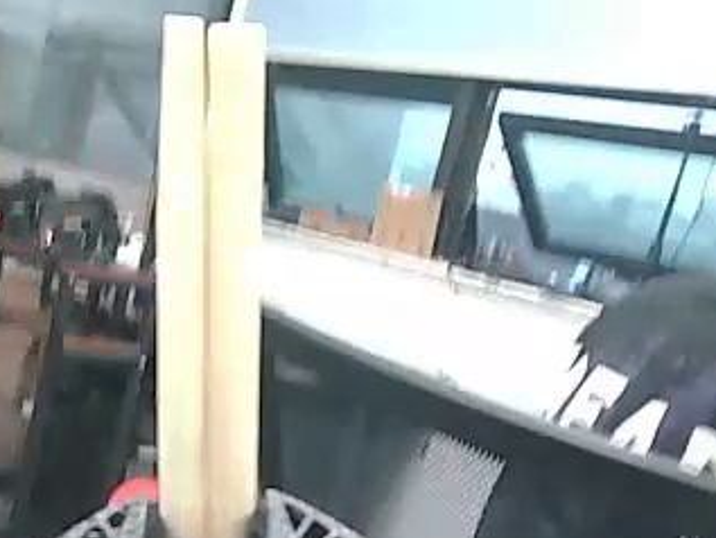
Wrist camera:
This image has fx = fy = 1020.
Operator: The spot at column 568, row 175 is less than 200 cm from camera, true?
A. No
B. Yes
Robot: A
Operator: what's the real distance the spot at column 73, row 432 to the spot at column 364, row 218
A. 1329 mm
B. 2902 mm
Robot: A
